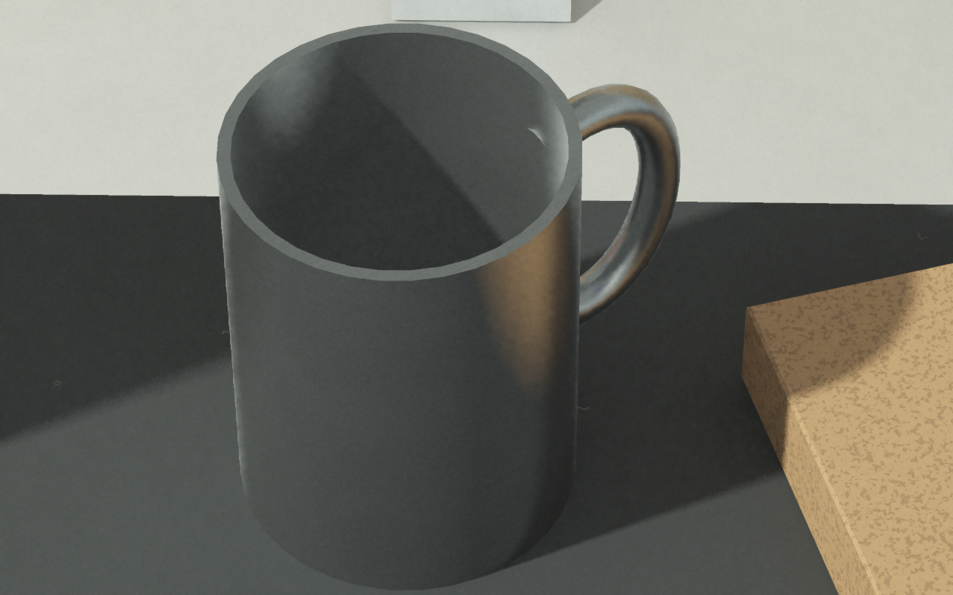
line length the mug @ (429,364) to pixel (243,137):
6.7 centimetres.
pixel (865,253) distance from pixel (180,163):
132.5 centimetres.
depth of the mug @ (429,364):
82.6 centimetres.
